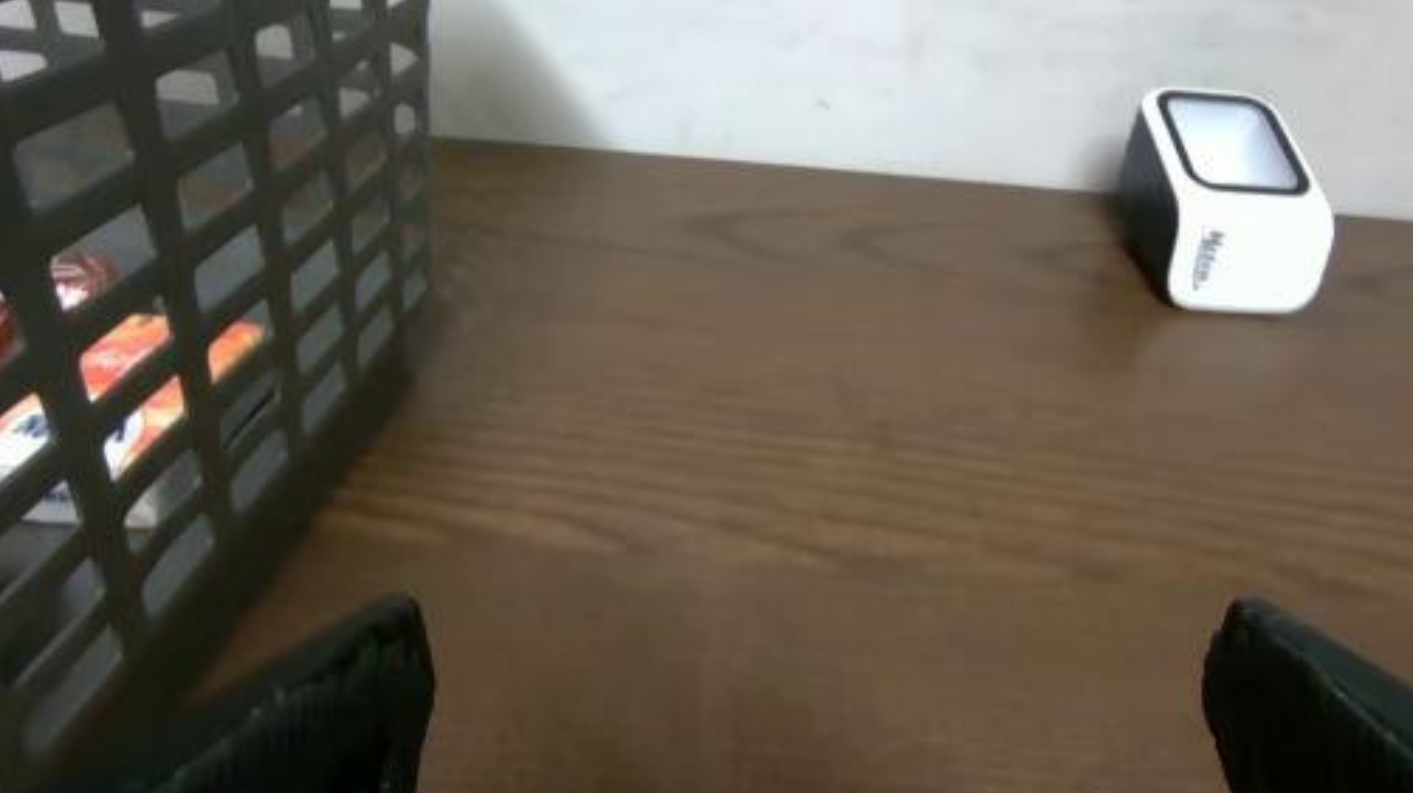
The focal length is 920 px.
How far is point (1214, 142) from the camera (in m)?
0.504
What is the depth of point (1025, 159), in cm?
61.0
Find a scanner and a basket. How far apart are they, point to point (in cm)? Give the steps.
Scanner: at (1225, 198), depth ~ 46.5 cm
Basket: at (159, 241), depth ~ 20.8 cm
Gap in the image plane ~ 36.2 cm
Depth gap = 46.5 - 20.8 = 25.7 cm
Distance = sqrt(gap in the image plane**2 + depth gap**2) = sqrt(36.2**2 + 25.7**2) = 44.4 cm
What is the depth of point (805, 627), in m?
0.295
